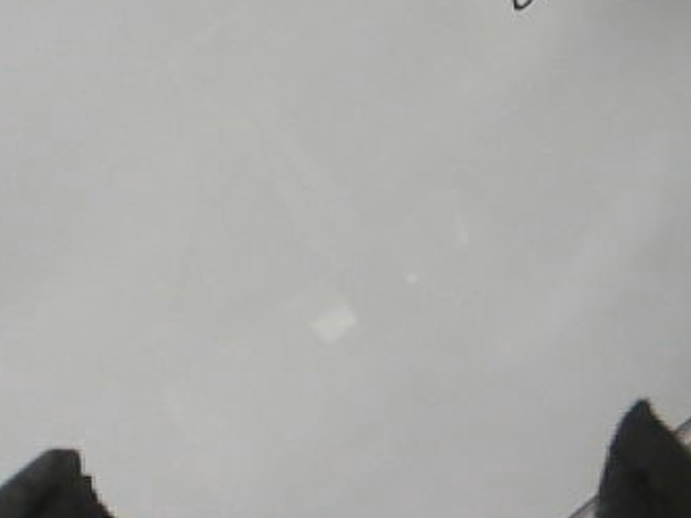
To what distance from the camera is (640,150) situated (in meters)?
0.39

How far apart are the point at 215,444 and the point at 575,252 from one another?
15.5 centimetres

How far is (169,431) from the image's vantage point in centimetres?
33.7

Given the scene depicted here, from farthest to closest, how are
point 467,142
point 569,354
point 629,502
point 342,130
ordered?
1. point 569,354
2. point 467,142
3. point 342,130
4. point 629,502

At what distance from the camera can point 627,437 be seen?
0.11 m

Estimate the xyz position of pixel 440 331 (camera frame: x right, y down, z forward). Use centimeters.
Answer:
(3.5, 2.7, 37.5)

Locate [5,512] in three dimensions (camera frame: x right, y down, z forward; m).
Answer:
(-0.032, 0.024, 0.097)

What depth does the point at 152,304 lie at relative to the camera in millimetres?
318

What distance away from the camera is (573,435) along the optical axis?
43.0cm

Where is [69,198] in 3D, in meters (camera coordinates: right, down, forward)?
(-0.079, -0.017, 0.293)

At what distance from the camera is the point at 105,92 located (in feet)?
0.94

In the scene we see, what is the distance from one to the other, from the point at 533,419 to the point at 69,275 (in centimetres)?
20.4

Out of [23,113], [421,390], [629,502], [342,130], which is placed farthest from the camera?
[421,390]

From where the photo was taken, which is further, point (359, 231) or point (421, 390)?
point (421, 390)

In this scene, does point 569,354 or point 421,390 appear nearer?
point 421,390

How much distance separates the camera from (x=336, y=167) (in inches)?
12.98

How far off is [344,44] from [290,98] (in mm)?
24

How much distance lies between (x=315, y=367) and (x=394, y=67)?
0.348 ft

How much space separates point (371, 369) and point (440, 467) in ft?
0.20

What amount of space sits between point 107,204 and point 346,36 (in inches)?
3.49

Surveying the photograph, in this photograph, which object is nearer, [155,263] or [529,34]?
[155,263]

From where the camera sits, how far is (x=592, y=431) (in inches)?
17.07

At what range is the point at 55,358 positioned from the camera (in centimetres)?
30.9
